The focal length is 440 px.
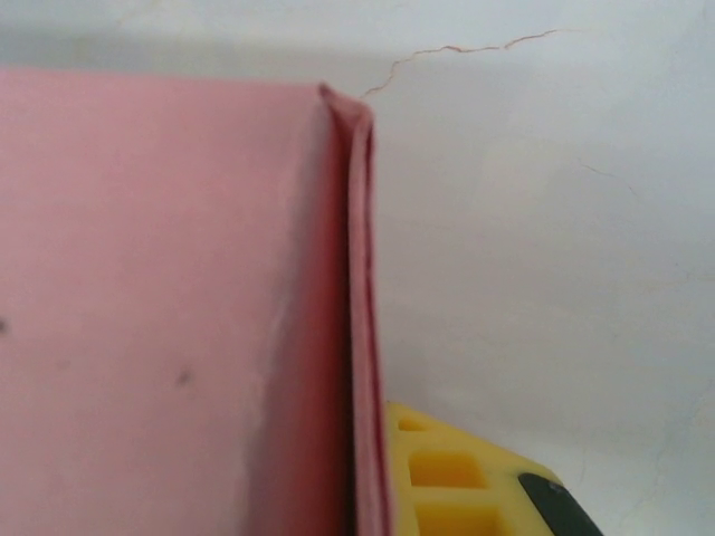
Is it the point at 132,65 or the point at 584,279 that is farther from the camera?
the point at 132,65

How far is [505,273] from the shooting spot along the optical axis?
0.167m

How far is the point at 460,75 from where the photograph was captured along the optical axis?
18.9 centimetres

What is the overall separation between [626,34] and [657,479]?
179 millimetres

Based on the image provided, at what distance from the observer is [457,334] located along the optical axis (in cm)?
16.3

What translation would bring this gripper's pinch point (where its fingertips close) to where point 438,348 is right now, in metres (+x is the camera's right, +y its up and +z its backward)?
(0.029, 0.004, -0.068)

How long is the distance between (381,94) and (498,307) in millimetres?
102

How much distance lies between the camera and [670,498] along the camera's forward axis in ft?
0.478

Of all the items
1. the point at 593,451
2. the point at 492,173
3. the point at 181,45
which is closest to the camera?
the point at 593,451

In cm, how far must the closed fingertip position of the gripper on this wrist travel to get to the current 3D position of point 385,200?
10.4

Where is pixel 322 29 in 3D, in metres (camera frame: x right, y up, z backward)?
(-0.015, 0.109, -0.199)

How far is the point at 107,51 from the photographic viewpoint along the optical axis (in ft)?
0.670

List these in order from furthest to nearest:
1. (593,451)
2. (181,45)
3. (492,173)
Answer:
(181,45) > (492,173) > (593,451)

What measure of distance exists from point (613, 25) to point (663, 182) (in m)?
0.075

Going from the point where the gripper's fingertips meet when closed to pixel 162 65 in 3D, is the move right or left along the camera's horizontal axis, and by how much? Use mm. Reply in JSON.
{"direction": "left", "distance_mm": 90}

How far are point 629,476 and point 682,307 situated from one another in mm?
64

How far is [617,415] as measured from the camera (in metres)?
0.153

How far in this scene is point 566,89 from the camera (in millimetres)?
184

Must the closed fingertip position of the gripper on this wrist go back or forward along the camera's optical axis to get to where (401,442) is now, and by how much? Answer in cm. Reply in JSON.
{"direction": "back", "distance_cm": 2.1}

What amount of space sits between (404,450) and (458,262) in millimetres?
108

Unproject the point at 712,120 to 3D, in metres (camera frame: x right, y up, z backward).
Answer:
(0.145, 0.060, -0.176)

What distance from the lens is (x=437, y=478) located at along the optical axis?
0.072m

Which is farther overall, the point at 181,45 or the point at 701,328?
the point at 181,45

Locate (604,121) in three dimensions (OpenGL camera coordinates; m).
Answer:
(0.103, 0.061, -0.179)

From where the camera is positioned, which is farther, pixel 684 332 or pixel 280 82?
pixel 280 82

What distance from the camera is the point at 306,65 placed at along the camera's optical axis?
7.68 inches

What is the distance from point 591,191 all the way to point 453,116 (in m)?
0.063
